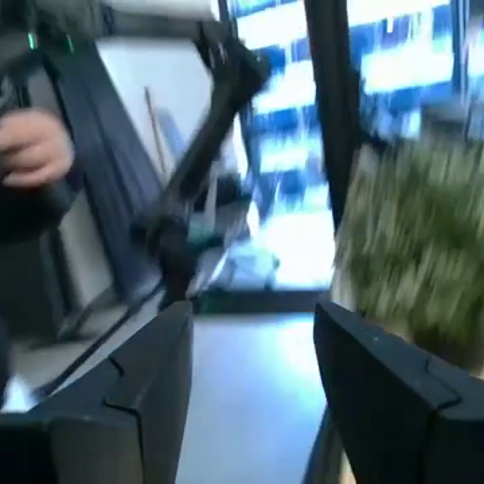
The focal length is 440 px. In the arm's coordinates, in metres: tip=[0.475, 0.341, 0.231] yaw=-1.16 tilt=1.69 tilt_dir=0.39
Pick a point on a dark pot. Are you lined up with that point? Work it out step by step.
Dark pot: pixel (463, 351)
Spot straight below the gripper: below the picture
Offset right in the picture ≈ 0.167 m
Offset up in the picture ≈ 0.246 m
Picture right, in the arm's axes = (cos(yaw), sin(yaw)) = (cos(-1.16), sin(-1.16)) = (0.399, -0.917)
Picture up, in the arm's axes = (-sin(yaw), cos(yaw)) = (0.917, 0.399)
Move = offset right × picture right + offset up × picture up = 0.167 × (0.399, -0.917) + 0.246 × (0.917, 0.399) = (0.292, -0.055) m
Target = tip + move = (0.475, 0.341) + (0.292, -0.055) = (0.767, 0.286) m
Length of the move = √(0.292² + (-0.055)²) = 0.297 m
Lined up (within 0.02 m)? 0.297 ≥ 0.02, so no
